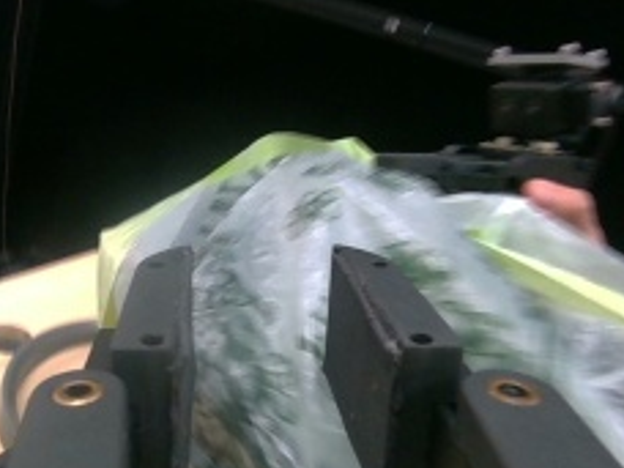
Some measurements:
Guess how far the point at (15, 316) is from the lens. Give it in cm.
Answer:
55.7 centimetres
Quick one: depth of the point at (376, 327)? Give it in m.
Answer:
0.087 metres
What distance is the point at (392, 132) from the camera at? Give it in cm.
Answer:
124.3 centimetres
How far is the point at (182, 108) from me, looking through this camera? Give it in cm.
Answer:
138.4 centimetres
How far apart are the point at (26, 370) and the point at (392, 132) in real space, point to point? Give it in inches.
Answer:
36.2 inches
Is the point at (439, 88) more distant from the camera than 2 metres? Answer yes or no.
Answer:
no
